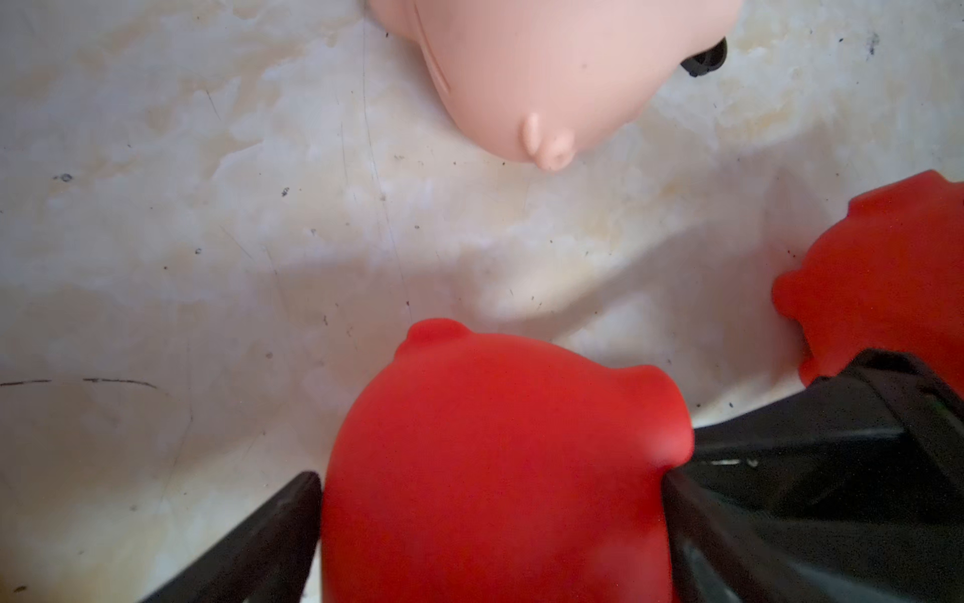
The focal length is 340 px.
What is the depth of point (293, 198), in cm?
15.1
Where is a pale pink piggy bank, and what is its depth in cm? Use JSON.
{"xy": [547, 72], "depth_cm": 10.4}
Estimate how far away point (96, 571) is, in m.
0.125
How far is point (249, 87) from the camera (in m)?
0.149
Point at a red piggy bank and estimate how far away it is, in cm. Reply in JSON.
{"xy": [506, 448], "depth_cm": 7.5}
